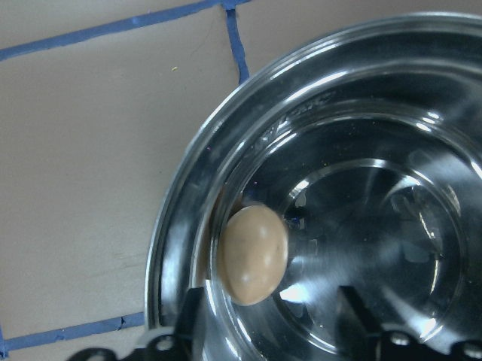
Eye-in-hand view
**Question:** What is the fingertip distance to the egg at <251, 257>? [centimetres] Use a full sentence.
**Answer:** The distance from the fingertips to the egg at <251, 257> is 5.6 cm.

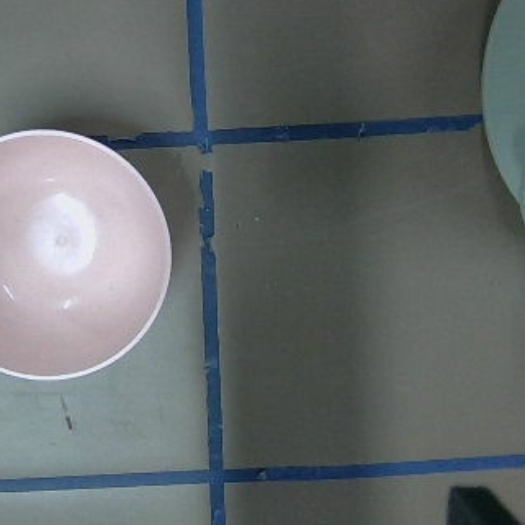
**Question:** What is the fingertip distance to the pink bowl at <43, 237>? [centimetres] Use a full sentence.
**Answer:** The distance from the fingertips to the pink bowl at <43, 237> is 35.8 cm.

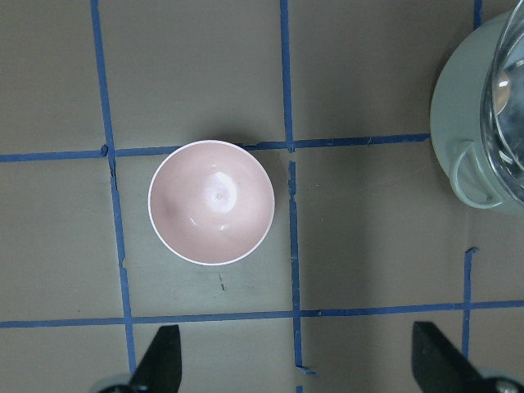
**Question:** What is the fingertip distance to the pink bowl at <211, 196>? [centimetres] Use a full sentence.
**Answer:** The distance from the fingertips to the pink bowl at <211, 196> is 35.7 cm.

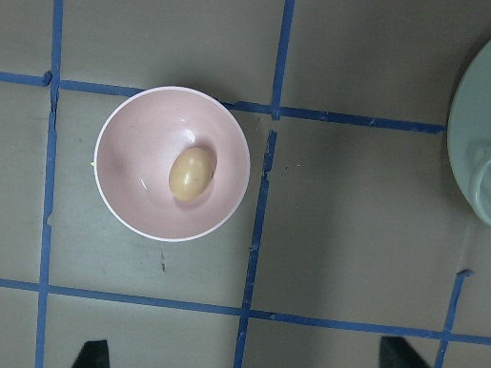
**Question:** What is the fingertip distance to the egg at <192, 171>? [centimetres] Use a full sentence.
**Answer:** The distance from the fingertips to the egg at <192, 171> is 31.3 cm.

